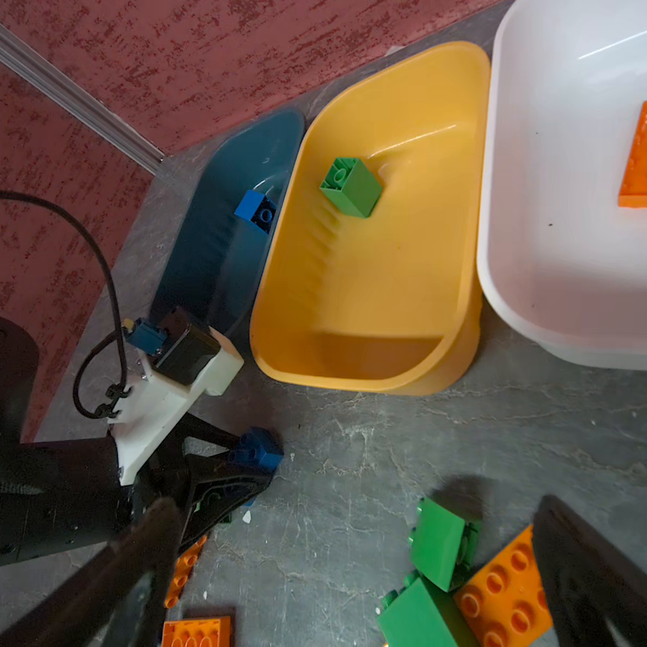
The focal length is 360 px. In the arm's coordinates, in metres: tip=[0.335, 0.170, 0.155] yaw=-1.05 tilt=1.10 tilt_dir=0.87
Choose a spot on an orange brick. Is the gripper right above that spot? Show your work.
Orange brick: pixel (502, 603)
Where the gripper would land: (494, 529)
Gap right in the picture ≈ 0.001 m
Gap up in the picture ≈ -0.029 m
Picture right, in the arm's axes = (cos(yaw), sin(yaw)) = (cos(-1.05), sin(-1.05)) = (0.498, -0.867)
Picture up, in the arm's axes = (-sin(yaw), cos(yaw)) = (0.867, 0.498)
Move = gap right * picture right + gap up * picture up = 0.001 * (0.498, -0.867) + (-0.029) * (0.867, 0.498) = (-0.025, -0.015) m
Target = tip + move = (0.335, 0.170) + (-0.025, -0.015) = (0.310, 0.155) m
Length of the move = sqrt((-0.025)^2 + (-0.015)^2) = 0.029 m
Lined up (within 0.02 m)? 0.029 >= 0.02, so no
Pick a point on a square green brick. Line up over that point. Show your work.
Square green brick: pixel (351, 187)
Where the gripper would land: (494, 529)
Gap right in the picture ≈ -0.056 m
Gap up in the picture ≈ 0.237 m
Picture right, in the arm's axes = (cos(yaw), sin(yaw)) = (cos(-1.05), sin(-1.05)) = (0.498, -0.867)
Picture up, in the arm's axes = (-sin(yaw), cos(yaw)) = (0.867, 0.498)
Move = gap right * picture right + gap up * picture up = -0.056 * (0.498, -0.867) + 0.237 * (0.867, 0.498) = (0.178, 0.167) m
Target = tip + move = (0.335, 0.170) + (0.178, 0.167) = (0.513, 0.337) m
Length of the move = sqrt(0.178^2 + 0.167^2) = 0.244 m
Lined up to begin with (within 0.02 m)? 0.244 >= 0.02, so no
